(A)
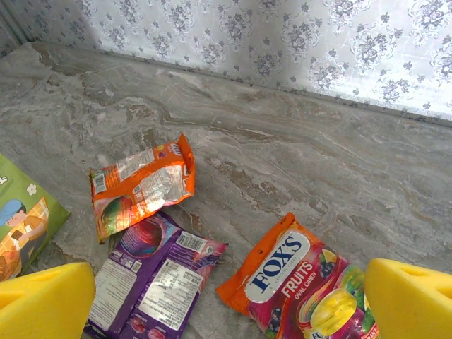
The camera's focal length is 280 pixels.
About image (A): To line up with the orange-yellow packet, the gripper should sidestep right.
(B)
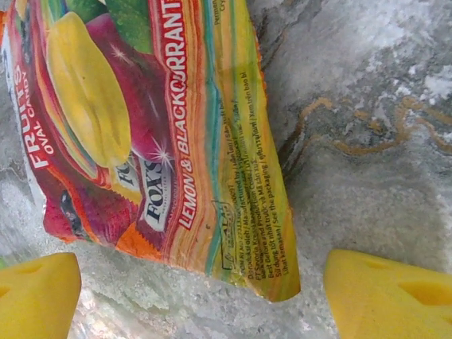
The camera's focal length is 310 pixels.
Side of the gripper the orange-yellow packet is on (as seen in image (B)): left
